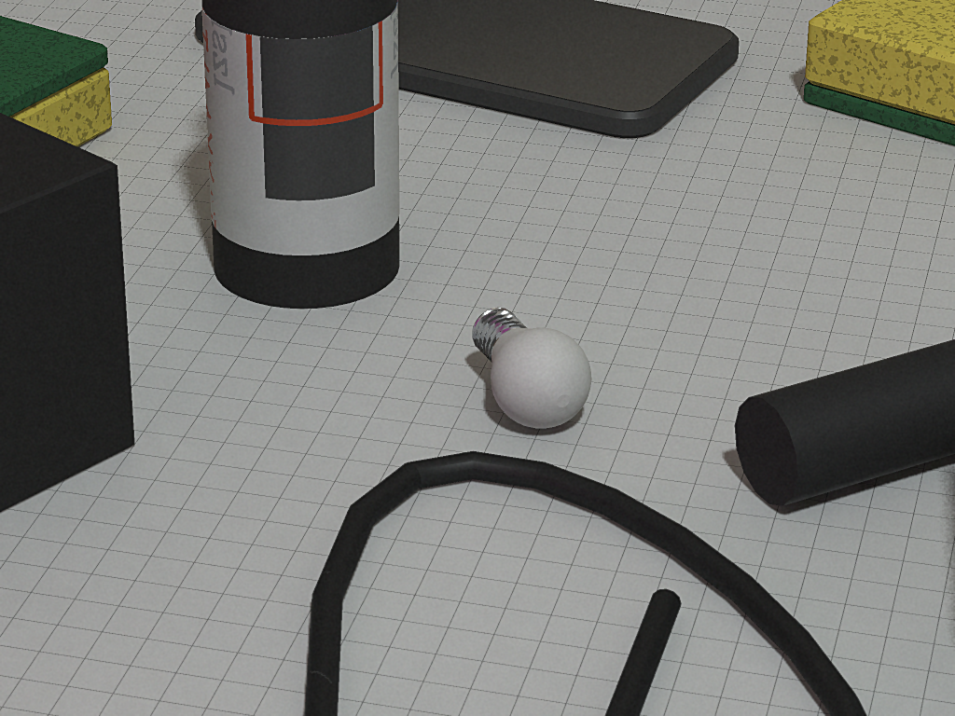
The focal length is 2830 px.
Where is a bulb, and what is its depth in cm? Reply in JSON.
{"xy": [532, 369], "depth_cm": 64.2}
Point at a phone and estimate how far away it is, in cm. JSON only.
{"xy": [559, 60], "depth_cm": 82.3}
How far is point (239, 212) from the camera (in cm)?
69.9
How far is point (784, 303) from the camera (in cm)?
71.0
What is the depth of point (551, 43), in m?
0.83
